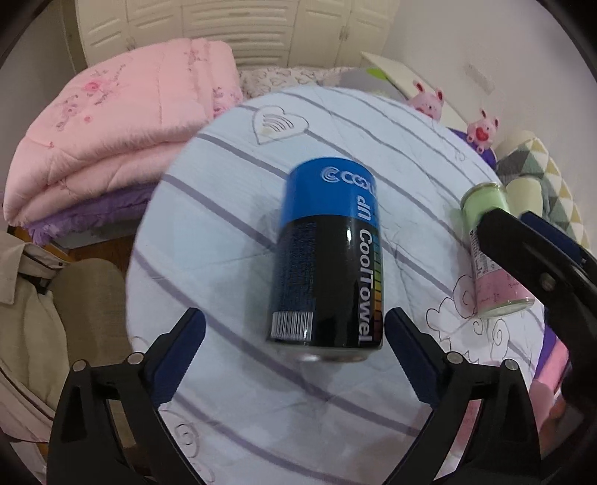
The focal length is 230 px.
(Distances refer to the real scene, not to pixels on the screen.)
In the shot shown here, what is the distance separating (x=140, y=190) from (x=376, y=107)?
645 millimetres

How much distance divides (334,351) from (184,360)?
67mm

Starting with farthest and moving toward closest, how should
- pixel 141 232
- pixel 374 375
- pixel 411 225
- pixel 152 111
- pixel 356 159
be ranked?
pixel 152 111 > pixel 356 159 > pixel 411 225 > pixel 141 232 > pixel 374 375

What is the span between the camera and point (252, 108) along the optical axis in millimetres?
231

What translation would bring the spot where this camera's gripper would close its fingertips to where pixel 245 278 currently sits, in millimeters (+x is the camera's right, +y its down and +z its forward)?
(-33, -12, 24)

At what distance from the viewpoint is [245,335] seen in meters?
0.139

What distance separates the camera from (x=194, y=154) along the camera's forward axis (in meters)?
0.194

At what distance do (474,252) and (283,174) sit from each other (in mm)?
205

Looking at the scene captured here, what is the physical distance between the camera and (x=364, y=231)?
116 millimetres

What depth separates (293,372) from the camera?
133mm

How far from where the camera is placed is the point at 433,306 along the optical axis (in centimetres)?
16.8

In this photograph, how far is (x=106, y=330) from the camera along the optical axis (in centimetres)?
33.4

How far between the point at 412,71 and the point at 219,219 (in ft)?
5.924

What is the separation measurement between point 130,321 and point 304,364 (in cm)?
13.2

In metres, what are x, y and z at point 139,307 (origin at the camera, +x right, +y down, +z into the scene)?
(-0.112, 0.046, 0.136)

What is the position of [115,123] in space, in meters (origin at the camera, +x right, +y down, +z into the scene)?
(-0.474, -0.324, 0.410)

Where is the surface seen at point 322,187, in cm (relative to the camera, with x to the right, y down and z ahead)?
(1.6, -3.1, 12.4)

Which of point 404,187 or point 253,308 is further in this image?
point 404,187

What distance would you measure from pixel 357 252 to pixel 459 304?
0.151 metres

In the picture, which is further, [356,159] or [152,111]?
[152,111]

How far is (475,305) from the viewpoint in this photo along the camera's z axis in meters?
0.174

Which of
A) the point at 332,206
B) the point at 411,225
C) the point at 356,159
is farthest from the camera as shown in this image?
the point at 356,159

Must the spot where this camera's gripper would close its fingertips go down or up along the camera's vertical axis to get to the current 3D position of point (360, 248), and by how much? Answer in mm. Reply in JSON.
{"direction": "up", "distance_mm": 33}

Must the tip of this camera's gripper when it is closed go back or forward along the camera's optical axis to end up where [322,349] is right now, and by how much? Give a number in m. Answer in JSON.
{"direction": "back", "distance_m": 0.039}

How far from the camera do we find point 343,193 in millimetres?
122

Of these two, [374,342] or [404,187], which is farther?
[404,187]

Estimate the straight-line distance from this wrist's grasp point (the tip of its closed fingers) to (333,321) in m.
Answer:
0.039
